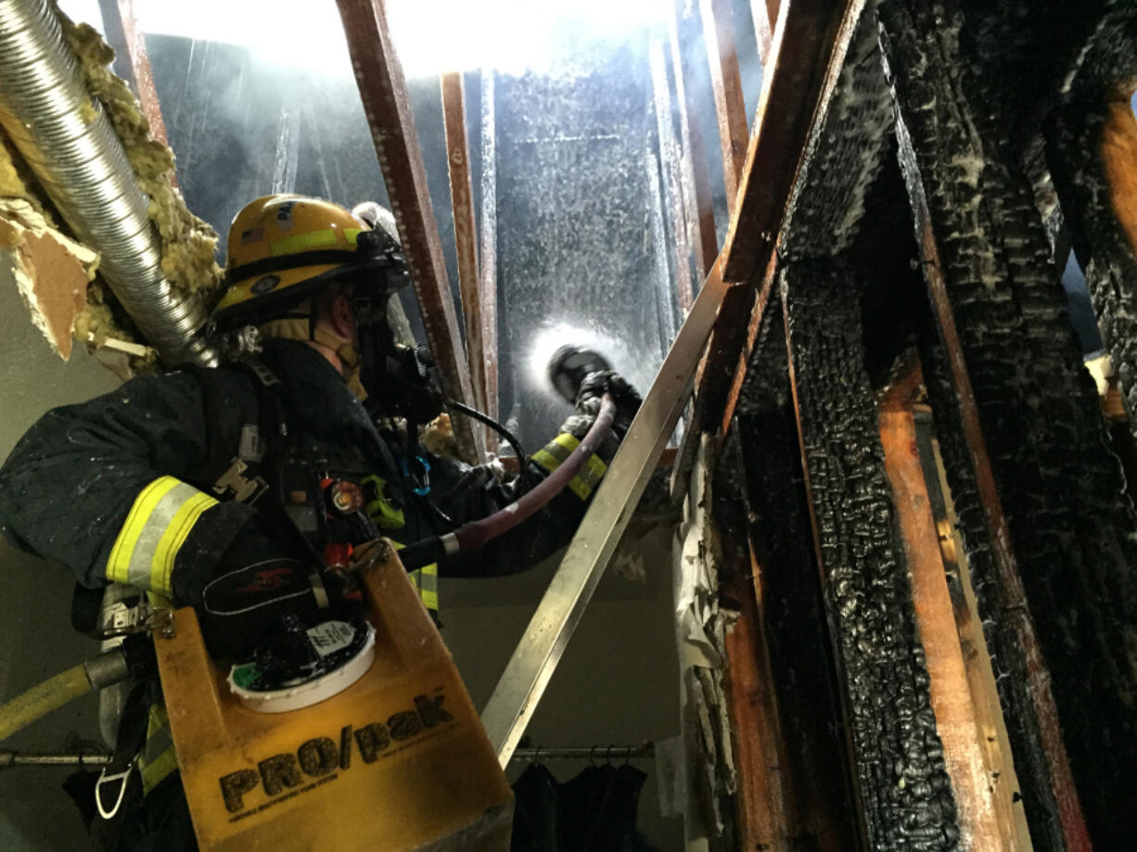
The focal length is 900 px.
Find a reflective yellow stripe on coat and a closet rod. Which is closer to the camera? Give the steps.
Reflective yellow stripe on coat: at (156, 533), depth ≈ 121.6 cm
Closet rod: at (587, 752), depth ≈ 207.7 cm
Compare the depths: 121.6 < 207.7
Answer: reflective yellow stripe on coat
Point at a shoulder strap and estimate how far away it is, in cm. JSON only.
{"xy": [254, 431], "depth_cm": 145.3}
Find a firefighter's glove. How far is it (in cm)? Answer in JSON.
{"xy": [254, 595], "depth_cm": 116.1}
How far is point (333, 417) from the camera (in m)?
1.578
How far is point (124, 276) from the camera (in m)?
1.606
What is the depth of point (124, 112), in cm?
154.1
